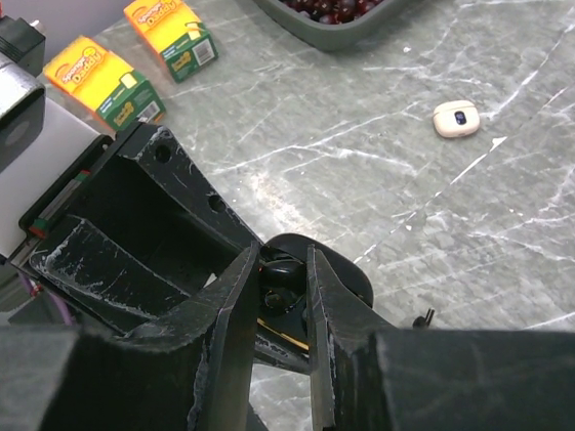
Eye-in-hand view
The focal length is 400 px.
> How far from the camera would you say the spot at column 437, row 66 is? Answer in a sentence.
The estimated depth of the spot at column 437, row 66 from the camera is 53.3cm.
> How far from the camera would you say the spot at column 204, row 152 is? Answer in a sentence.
The estimated depth of the spot at column 204, row 152 from the camera is 52.0cm.
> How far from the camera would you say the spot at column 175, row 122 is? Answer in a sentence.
The estimated depth of the spot at column 175, row 122 from the camera is 53.9cm.
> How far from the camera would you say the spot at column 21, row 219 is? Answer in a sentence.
The estimated depth of the spot at column 21, row 219 from the camera is 14.9cm.
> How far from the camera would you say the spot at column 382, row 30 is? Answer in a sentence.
The estimated depth of the spot at column 382, row 30 from the camera is 56.0cm.
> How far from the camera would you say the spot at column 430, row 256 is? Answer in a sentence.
The estimated depth of the spot at column 430, row 256 from the camera is 45.0cm.
